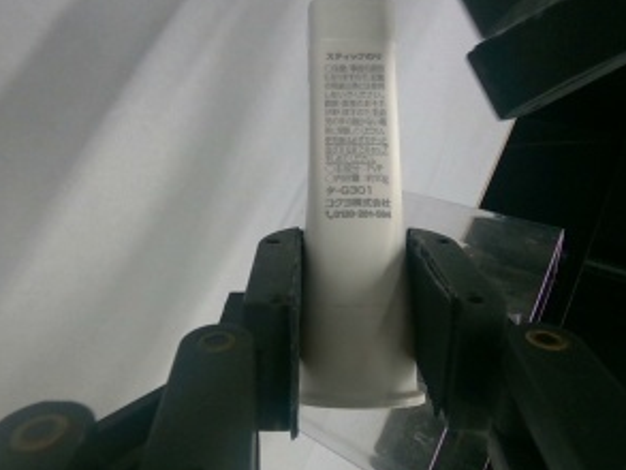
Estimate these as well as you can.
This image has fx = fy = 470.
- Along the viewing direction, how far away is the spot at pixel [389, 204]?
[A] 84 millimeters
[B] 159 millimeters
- A
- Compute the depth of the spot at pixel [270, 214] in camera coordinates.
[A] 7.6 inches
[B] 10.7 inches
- A
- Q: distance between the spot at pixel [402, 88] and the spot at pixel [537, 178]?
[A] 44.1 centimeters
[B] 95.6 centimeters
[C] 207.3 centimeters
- B
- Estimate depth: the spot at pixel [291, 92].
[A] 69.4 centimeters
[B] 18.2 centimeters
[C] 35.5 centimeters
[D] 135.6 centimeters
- B
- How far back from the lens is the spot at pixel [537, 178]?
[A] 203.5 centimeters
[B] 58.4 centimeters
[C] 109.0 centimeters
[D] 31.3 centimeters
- C
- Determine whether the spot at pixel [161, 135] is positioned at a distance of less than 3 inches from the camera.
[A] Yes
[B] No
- B
